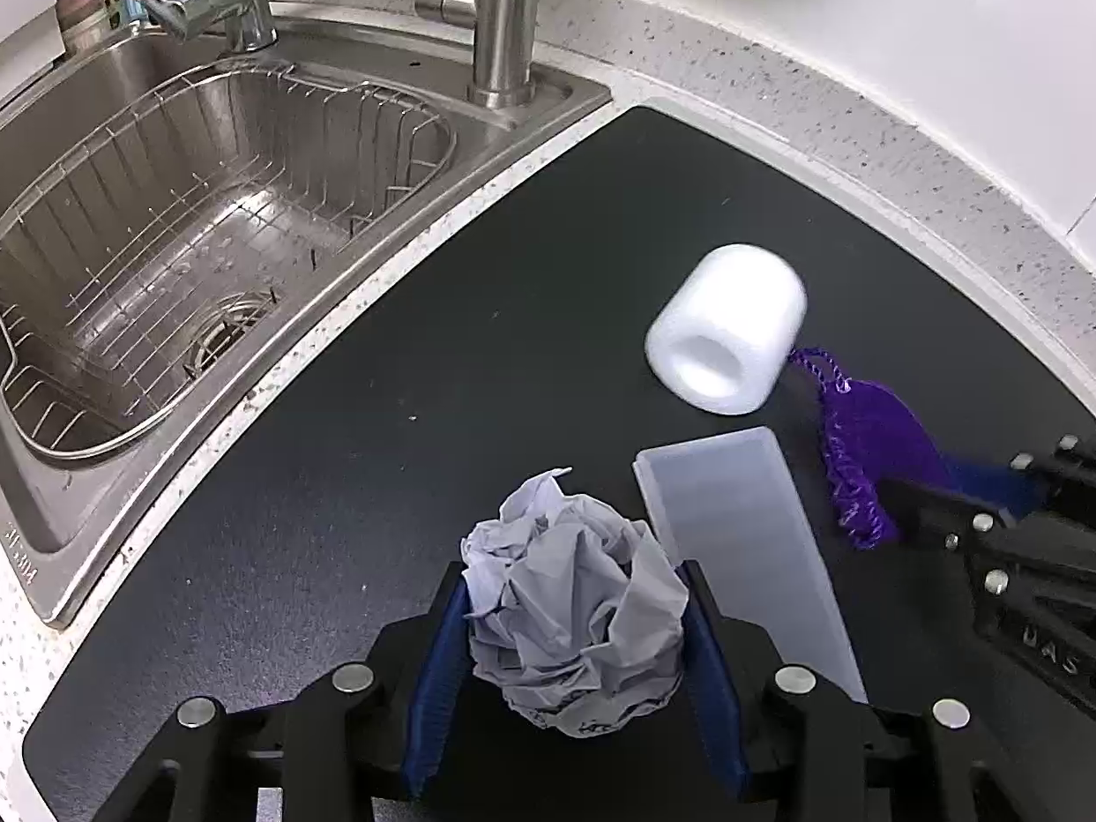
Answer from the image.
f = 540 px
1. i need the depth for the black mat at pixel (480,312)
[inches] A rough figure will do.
Around 8 in.
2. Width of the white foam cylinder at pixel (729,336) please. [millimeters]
Probably around 42 mm.
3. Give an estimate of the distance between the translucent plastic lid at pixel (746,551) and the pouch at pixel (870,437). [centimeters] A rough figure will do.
roughly 6 cm
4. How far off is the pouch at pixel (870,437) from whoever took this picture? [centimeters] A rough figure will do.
It's 17 cm away.
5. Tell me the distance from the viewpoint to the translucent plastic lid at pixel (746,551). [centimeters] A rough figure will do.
About 16 cm.
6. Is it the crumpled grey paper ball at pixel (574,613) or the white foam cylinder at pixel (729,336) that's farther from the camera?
Looks like the white foam cylinder.
